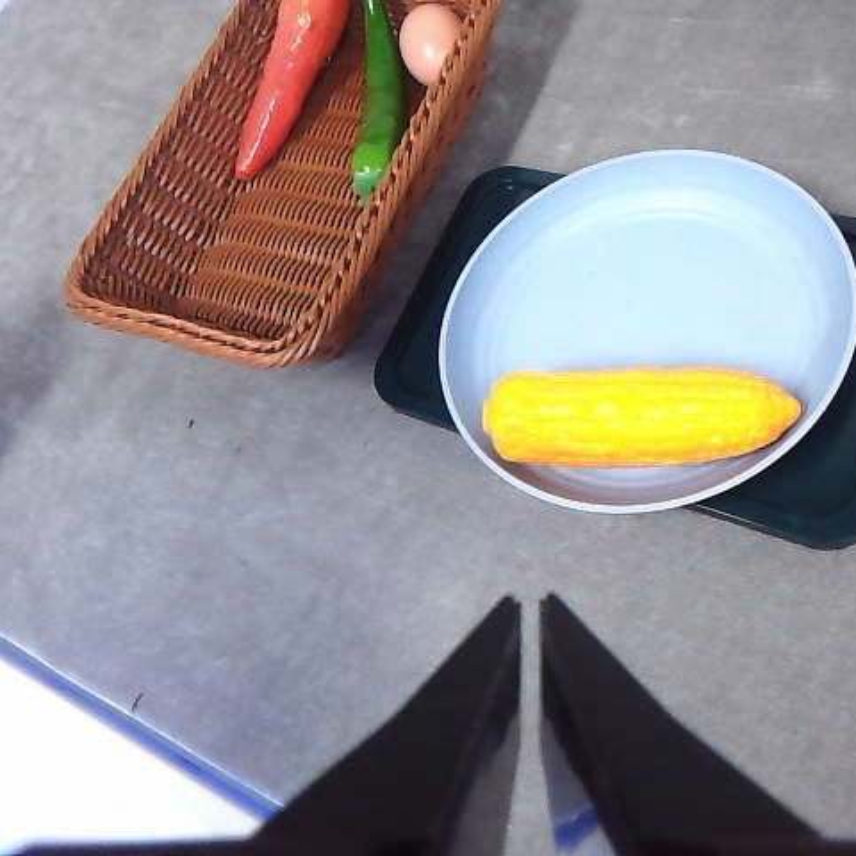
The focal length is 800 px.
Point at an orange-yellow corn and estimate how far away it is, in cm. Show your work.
Pixel: (641, 416)
Opposite edges: (483, 422), (801, 412)
Size in pixels = sqrt((801 - 483)**2 + (422 - 412)**2) = 318 px
True size ~ 13.6 cm
Depth = focal length * true size / size in pixels = 800 * 13.6 / 318 = 34.2 cm
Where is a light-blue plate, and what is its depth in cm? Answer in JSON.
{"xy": [655, 250], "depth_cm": 42.1}
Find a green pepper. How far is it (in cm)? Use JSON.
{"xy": [373, 107], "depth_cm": 48.5}
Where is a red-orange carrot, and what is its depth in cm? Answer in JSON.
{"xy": [289, 81], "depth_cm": 51.5}
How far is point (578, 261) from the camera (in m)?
0.43
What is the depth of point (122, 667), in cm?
42.6
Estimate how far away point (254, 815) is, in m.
0.37
